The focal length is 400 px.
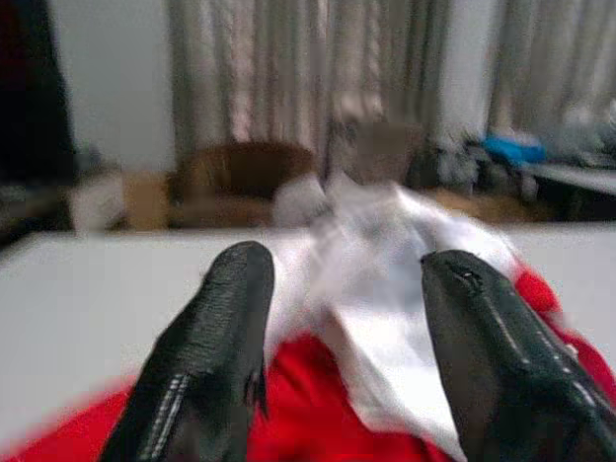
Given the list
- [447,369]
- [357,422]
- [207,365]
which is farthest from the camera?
[357,422]

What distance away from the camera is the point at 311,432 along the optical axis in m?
0.222

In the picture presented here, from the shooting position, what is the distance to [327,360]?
25.8 centimetres

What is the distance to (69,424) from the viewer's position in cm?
26.5

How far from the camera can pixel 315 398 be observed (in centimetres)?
24.1

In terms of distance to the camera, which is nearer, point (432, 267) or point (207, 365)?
point (207, 365)

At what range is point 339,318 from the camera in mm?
255

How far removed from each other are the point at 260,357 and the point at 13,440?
291 mm

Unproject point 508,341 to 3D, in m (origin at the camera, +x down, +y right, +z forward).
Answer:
(0.018, 0.032, 0.063)

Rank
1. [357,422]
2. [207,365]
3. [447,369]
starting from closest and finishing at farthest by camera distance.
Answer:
[207,365] → [447,369] → [357,422]

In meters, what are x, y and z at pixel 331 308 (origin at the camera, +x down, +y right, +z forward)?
(0.052, 0.015, 0.269)

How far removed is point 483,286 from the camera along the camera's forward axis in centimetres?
7.5

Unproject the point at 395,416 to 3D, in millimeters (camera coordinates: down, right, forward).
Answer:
(96, 45, 207)

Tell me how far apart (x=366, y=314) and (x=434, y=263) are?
0.553 ft

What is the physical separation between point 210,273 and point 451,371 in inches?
2.06

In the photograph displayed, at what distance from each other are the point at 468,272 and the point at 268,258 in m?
0.044

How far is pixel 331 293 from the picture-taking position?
27.8 cm

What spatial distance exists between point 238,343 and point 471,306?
4.2 centimetres

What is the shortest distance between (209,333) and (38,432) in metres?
0.277

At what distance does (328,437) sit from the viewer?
0.216 metres

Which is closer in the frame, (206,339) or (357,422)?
(206,339)

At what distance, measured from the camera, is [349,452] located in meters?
0.207
